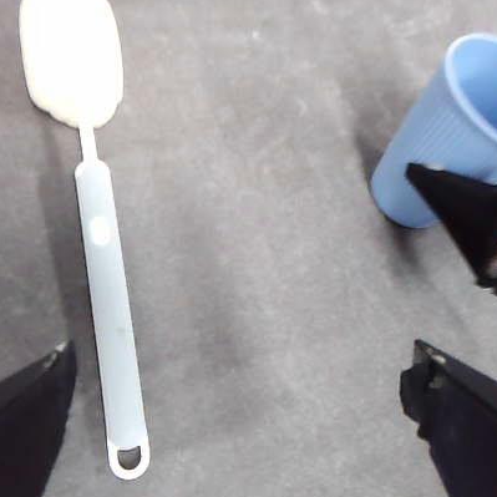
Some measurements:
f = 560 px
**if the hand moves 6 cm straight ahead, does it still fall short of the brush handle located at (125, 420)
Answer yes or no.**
yes

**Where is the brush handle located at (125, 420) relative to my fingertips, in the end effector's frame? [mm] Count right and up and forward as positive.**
[-57, -103, 113]

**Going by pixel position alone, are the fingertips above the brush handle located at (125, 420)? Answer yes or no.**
yes

